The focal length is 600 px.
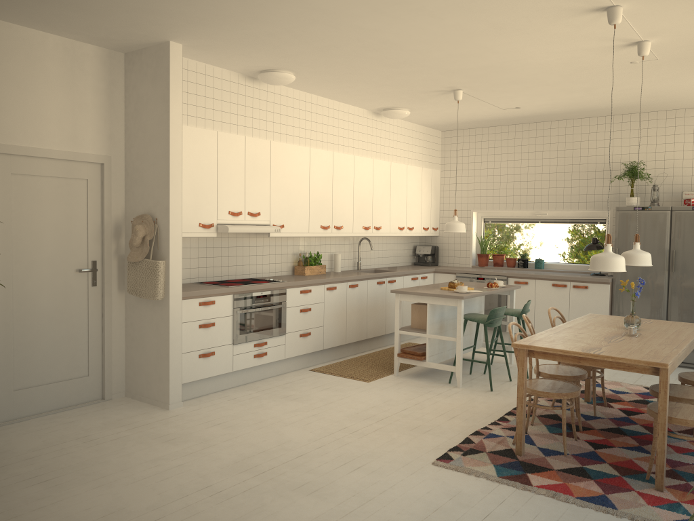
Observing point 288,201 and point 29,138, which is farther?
point 288,201

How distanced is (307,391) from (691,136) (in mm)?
5232

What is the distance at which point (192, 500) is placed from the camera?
324 cm

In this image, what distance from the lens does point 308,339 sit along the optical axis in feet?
20.4

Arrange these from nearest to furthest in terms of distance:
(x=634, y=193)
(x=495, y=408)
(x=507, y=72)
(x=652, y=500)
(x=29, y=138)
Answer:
(x=652, y=500)
(x=29, y=138)
(x=495, y=408)
(x=507, y=72)
(x=634, y=193)

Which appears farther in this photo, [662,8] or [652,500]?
[662,8]

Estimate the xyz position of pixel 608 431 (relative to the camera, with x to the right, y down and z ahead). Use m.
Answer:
(1.92, 1.29, 4.42)

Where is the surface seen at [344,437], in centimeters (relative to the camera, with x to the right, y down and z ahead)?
(-2, 128, 424)

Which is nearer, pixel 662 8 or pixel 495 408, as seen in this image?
pixel 662 8

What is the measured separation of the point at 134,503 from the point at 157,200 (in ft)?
7.95

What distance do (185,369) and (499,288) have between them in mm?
3256

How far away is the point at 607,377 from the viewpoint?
6.09 meters

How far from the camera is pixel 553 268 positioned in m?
8.02

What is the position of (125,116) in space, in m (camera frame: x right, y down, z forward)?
(-1.85, -1.17, 5.04)

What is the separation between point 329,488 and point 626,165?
5.43m

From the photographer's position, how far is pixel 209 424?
4.47 metres

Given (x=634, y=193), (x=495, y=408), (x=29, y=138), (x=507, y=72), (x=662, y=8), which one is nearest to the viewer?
(x=662, y=8)

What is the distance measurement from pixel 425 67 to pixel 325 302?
2.59 meters

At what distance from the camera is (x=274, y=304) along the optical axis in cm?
577

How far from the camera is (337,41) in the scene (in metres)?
4.60

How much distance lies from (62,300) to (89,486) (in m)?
1.81

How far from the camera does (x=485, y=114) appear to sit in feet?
24.6

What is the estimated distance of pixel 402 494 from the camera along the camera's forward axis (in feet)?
11.0
